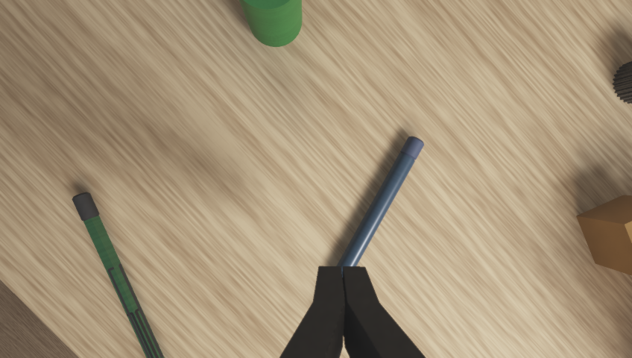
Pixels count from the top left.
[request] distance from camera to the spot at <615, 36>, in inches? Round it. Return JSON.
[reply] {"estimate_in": 8}
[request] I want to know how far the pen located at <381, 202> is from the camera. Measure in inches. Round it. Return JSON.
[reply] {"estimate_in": 7}
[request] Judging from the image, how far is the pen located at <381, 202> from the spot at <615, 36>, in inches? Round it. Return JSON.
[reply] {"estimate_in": 6}
